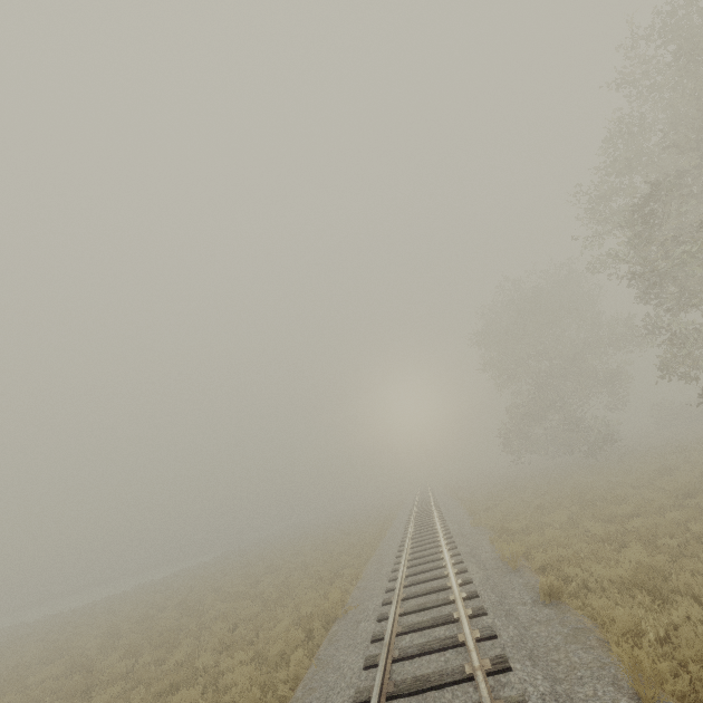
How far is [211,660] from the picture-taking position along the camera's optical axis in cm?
1013

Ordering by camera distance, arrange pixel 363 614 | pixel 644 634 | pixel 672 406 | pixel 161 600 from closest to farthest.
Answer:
pixel 644 634
pixel 363 614
pixel 161 600
pixel 672 406

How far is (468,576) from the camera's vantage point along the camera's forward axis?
9.98m

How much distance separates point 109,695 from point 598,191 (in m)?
26.4

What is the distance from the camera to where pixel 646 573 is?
295 inches

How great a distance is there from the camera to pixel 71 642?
1723 cm

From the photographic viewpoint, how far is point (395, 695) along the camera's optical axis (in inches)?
213

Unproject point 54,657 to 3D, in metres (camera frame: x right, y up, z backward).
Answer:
(-13.35, -13.77, -16.06)

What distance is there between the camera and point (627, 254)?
14.1 meters

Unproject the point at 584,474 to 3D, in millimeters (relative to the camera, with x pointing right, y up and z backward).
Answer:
(16524, -8780, -25378)

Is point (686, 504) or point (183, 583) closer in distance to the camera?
point (686, 504)

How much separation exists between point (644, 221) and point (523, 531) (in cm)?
1276

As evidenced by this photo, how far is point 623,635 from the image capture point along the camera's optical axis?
224 inches

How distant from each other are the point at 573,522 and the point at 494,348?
74.3ft

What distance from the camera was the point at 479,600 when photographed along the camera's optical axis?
8.11 meters

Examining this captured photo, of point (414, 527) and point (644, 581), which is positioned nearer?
point (644, 581)

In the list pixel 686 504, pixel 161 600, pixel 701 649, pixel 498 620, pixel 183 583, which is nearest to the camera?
pixel 701 649

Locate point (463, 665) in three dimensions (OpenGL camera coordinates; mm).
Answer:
(1780, -4991, -5679)

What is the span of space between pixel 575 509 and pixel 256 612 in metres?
13.8

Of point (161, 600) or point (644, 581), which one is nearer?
point (644, 581)

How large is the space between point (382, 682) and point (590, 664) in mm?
3091
